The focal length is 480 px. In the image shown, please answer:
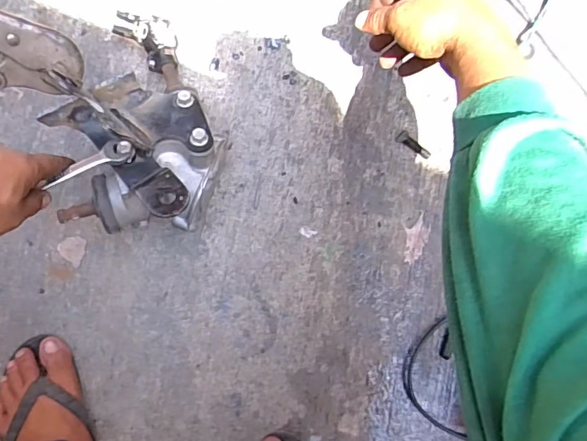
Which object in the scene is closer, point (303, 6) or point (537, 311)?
point (537, 311)

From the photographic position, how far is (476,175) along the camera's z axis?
11.84 inches

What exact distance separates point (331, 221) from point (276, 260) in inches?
3.33

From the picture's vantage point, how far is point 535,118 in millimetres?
302

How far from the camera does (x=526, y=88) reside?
32.9 centimetres

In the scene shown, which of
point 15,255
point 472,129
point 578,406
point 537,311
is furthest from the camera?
point 15,255

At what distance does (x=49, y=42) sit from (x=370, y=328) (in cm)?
46.3

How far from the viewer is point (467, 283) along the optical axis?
0.29m

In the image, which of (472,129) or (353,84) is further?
(353,84)

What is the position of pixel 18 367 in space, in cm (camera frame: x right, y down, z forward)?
(-31.5, 16.8, 52.2)

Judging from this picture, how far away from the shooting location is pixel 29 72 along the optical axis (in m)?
0.38

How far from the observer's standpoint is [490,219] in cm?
29.1

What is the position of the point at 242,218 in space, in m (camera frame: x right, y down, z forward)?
(-0.065, -0.003, 0.594)

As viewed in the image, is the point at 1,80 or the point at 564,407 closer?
the point at 564,407

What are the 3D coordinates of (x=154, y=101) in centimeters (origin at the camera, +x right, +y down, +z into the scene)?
(-15.3, -12.9, 51.3)

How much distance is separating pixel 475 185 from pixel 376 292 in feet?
1.08

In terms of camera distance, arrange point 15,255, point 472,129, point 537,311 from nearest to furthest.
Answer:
point 537,311 → point 472,129 → point 15,255

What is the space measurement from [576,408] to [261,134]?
465mm

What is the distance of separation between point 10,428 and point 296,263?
1.221 feet

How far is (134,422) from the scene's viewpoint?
1.818 ft

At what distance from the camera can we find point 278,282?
593 mm

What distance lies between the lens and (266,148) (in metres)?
0.61

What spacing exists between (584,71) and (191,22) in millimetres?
521
